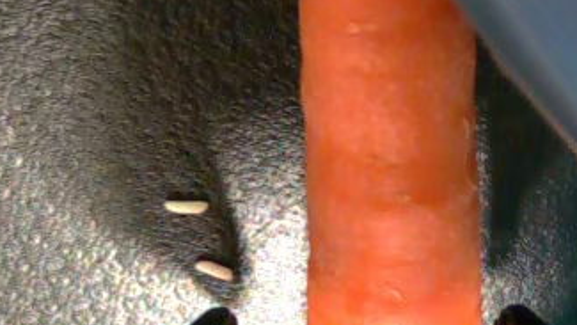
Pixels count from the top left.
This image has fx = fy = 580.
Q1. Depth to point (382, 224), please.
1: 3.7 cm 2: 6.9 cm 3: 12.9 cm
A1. 2

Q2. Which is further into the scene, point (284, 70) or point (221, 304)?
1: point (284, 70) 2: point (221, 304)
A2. 2

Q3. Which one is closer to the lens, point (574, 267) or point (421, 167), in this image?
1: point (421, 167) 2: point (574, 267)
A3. 1

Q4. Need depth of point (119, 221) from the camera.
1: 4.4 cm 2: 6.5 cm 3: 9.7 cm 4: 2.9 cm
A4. 3

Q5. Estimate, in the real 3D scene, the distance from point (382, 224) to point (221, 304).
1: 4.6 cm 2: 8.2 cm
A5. 1

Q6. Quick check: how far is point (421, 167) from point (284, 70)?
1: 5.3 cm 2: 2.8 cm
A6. 2

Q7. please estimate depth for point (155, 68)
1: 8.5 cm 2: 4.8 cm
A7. 1

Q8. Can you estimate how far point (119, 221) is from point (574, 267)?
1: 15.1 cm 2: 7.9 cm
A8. 2

